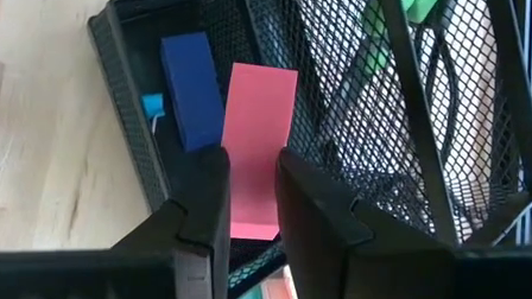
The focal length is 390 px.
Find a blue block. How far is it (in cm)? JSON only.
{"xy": [190, 90], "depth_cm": 15.9}
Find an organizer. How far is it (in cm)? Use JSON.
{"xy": [404, 113], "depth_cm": 10.9}
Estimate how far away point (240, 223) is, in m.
0.101
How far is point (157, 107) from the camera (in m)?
0.159
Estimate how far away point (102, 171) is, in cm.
15.5
